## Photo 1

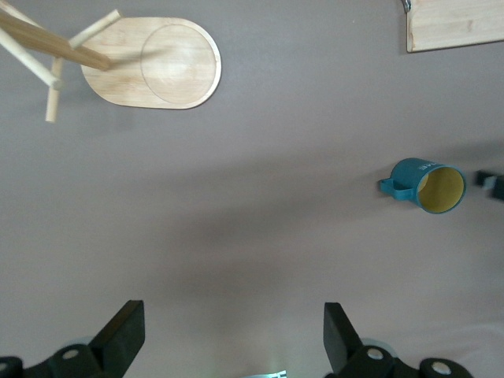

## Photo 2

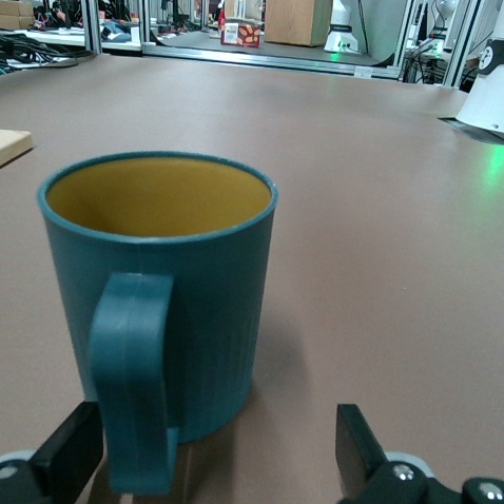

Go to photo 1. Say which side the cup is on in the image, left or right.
Right.
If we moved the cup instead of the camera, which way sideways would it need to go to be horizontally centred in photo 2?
Right.
